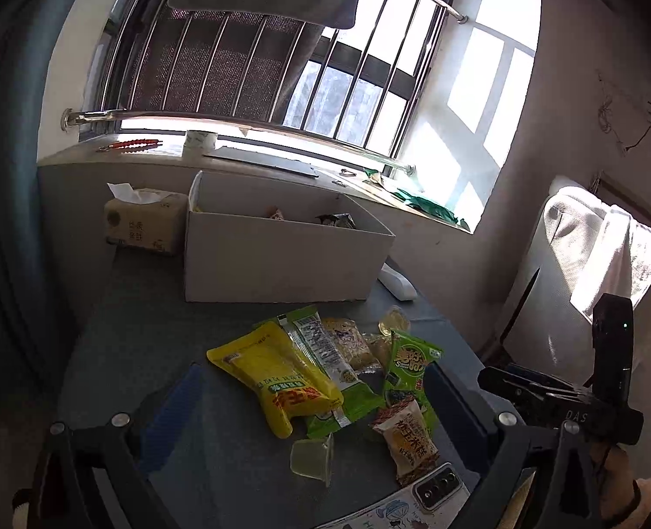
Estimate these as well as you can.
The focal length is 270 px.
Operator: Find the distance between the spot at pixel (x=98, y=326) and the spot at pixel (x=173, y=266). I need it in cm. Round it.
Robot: 16 cm
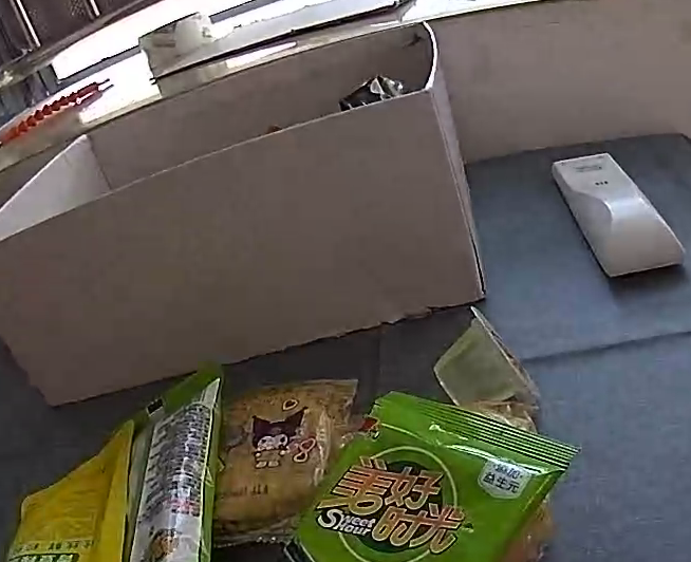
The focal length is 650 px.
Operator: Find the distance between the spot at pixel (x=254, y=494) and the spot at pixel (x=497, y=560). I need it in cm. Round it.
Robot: 11 cm
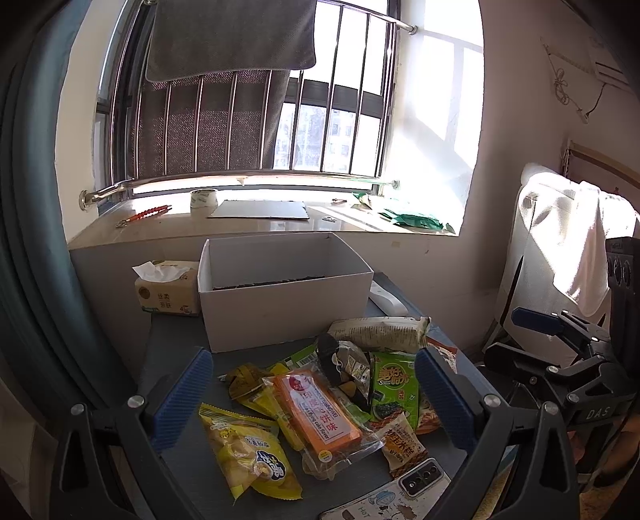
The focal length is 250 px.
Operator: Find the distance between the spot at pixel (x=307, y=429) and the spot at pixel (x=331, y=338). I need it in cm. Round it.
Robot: 13 cm
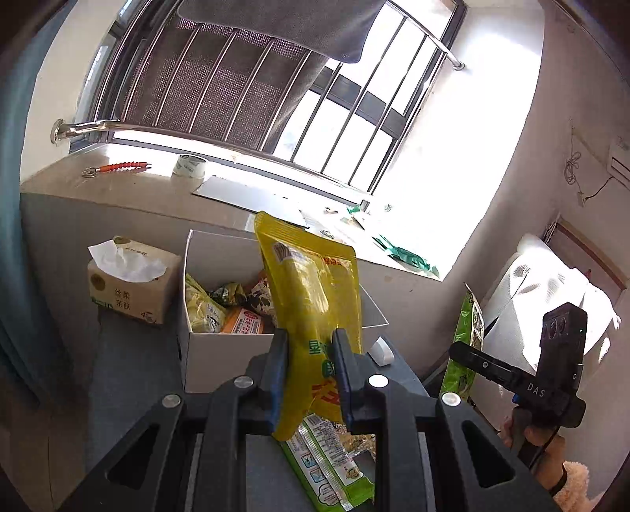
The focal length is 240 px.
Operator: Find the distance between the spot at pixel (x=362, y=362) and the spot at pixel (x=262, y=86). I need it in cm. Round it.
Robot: 84 cm
